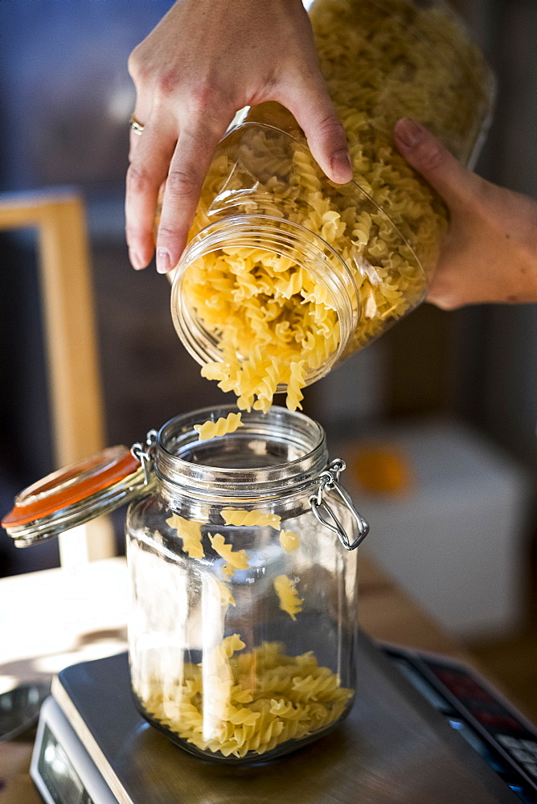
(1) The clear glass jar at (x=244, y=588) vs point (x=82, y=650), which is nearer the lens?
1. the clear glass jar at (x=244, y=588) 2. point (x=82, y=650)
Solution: 1
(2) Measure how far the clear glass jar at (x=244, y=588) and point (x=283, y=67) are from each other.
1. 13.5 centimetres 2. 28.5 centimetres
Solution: 2
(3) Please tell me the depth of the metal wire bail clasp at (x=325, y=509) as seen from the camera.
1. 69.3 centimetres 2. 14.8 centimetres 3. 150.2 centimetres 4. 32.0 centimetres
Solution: 1
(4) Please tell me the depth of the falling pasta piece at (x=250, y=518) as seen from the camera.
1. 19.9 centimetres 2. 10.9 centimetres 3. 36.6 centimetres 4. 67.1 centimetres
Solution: 4
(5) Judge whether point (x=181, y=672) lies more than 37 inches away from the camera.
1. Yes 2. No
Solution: 2
